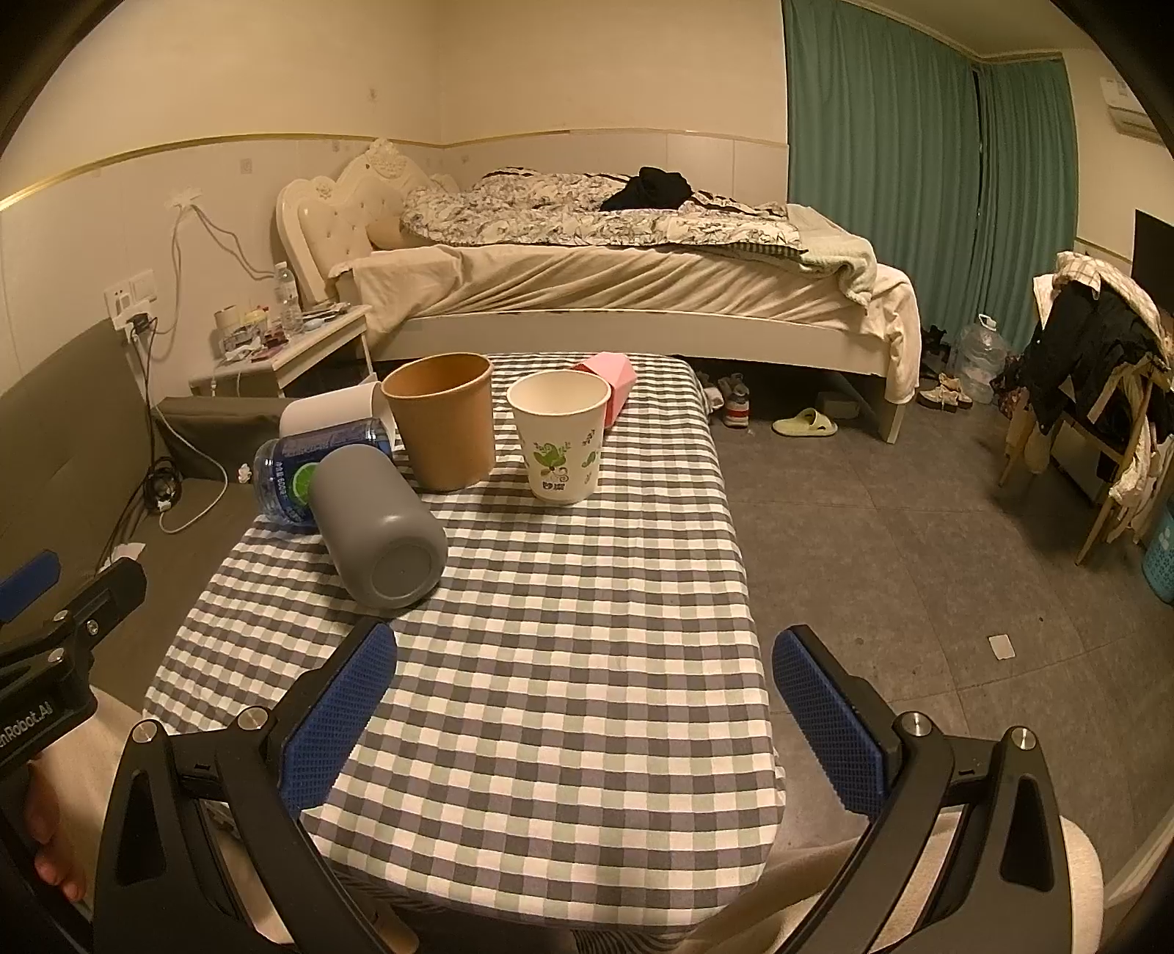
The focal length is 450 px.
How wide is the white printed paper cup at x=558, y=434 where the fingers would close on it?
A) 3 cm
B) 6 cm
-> B
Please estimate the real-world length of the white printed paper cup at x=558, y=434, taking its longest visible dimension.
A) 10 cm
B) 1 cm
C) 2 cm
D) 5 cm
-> A
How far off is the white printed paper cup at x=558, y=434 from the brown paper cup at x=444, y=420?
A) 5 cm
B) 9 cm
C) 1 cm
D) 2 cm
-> B
